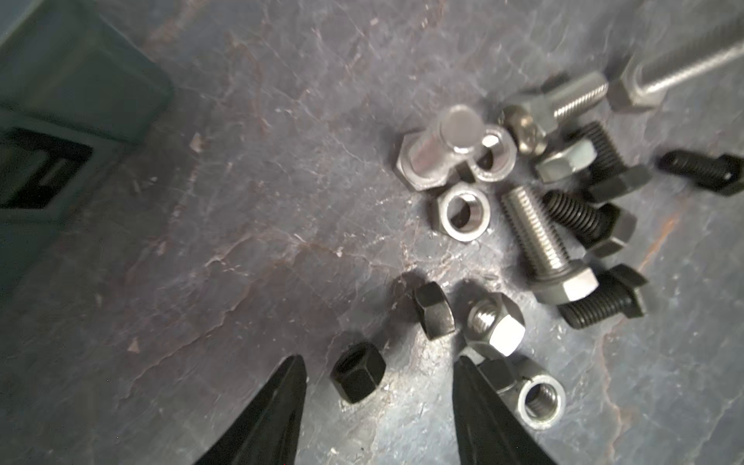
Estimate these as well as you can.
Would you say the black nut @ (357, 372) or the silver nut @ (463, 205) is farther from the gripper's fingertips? The silver nut.
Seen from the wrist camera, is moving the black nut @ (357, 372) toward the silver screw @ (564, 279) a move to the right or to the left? Right.
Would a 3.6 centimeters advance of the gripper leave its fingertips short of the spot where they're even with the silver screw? No.
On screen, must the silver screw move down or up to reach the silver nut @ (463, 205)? Up.
